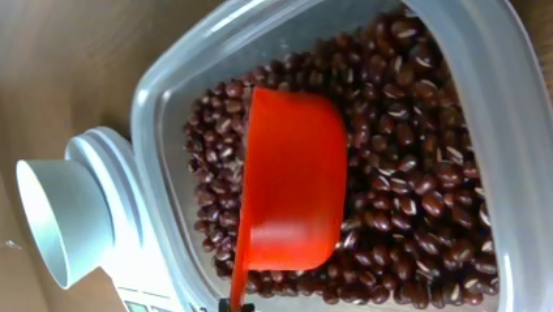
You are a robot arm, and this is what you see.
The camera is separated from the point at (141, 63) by 327 millimetres.
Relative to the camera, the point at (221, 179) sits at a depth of 187 millimetres.
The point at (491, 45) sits 80 millimetres from the camera.
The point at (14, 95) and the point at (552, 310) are 786 millimetres apart.
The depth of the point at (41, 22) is 489 millimetres.
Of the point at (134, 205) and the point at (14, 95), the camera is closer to the point at (134, 205).
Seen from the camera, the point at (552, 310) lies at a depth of 84 millimetres.
